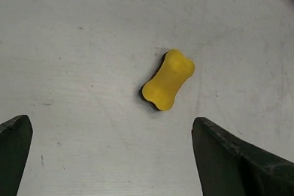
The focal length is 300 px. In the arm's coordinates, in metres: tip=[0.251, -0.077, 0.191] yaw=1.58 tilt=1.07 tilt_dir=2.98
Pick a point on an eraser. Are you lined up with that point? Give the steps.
Eraser: pixel (168, 80)
Going straight down, the gripper lands at: (67, 131)
Offset right in the picture: about 0.110 m
Offset up in the picture: about 0.058 m
Picture right, in the arm's axes = (cos(yaw), sin(yaw)) = (cos(1.58), sin(1.58)) = (-0.009, 1.000)
Picture up, in the arm's axes = (-sin(yaw), cos(yaw)) = (-1.000, -0.009)
Move = offset right * picture right + offset up * picture up = 0.110 * (-0.009, 1.000) + 0.058 * (-1.000, -0.009) = (-0.059, 0.109) m
New position = tip + move = (0.251, -0.077) + (-0.059, 0.109) = (0.192, 0.032) m
Distance to move = sqrt((-0.059)^2 + 0.109^2) = 0.124 m
Lined up (within 0.02 m)? 0.124 >= 0.02, so no
